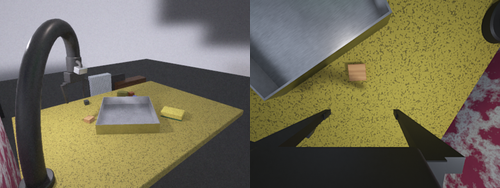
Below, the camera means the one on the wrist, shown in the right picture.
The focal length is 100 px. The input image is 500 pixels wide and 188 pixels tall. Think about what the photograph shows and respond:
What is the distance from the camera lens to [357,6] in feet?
0.66

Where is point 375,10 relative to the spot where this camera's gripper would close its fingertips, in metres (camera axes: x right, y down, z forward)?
(0.020, -0.199, 0.056)

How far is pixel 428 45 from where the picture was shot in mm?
229

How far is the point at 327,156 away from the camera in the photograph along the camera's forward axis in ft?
0.14

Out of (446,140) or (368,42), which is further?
(446,140)

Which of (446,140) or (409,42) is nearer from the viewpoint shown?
(409,42)

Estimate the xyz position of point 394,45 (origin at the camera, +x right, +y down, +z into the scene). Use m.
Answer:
(0.044, -0.110, 0.225)

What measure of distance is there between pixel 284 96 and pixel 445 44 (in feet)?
1.33

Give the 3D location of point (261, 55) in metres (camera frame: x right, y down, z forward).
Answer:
(-0.246, -0.082, 0.211)

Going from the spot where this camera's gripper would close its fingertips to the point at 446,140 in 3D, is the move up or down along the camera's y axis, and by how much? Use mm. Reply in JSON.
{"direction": "down", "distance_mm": 127}

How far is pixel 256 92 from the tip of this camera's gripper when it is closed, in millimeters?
212

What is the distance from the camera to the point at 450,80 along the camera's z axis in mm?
253

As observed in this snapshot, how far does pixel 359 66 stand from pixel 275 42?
0.602 ft

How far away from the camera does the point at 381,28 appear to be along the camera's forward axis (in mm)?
215

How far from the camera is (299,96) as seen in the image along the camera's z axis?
24.0 cm

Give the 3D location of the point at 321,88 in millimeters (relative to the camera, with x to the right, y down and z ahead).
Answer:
(-132, -13, 239)

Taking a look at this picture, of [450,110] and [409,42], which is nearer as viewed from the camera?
[409,42]

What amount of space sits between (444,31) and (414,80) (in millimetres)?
124

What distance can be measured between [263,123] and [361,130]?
9.89 inches

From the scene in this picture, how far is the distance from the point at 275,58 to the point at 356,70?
0.591 ft

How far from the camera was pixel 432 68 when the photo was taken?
0.795 ft

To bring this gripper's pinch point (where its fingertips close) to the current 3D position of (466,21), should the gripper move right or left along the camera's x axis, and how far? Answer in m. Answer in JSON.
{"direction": "right", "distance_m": 0.226}

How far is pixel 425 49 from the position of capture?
230mm

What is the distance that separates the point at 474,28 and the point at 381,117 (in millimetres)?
304

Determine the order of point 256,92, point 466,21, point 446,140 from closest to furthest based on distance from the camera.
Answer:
point 256,92 < point 466,21 < point 446,140

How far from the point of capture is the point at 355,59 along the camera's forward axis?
227mm

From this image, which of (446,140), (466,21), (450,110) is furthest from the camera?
(446,140)
